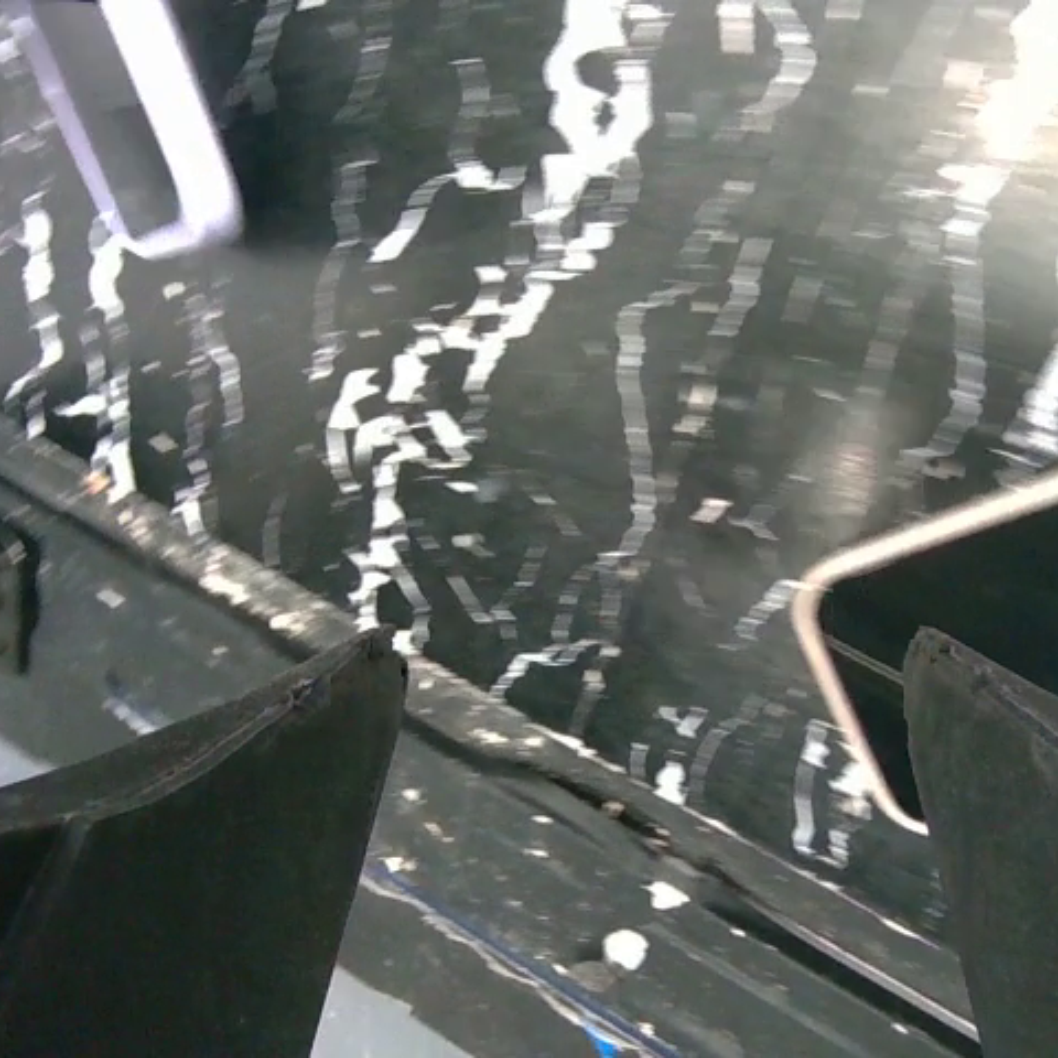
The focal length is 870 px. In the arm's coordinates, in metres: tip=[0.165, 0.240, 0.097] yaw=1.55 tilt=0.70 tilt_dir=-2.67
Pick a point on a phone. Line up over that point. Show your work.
Phone: at (131, 155)
Spot straight below the gripper: (774, 536)
Error right in the picture ≈ -0.188 m
Error up in the picture ≈ 0.101 m
Picture right, in the arm's axes = (cos(yaw), sin(yaw)) = (cos(1.55), sin(1.55)) = (0.021, 1.000)
Picture up, in the arm's axes = (-sin(yaw), cos(yaw)) = (-1.000, 0.021)
Move = error right · picture right + error up · picture up = -0.188 · (0.021, 1.000) + 0.101 · (-1.000, 0.021) = (-0.105, -0.186) m
Goal = tip + move = (0.165, 0.240) + (-0.105, -0.186) = (0.060, 0.054) m
Length of the move = √((-0.105)² + (-0.186)²) = 0.214 m
Lined up already (within 0.02 m)? 0.214 ≥ 0.02, so no
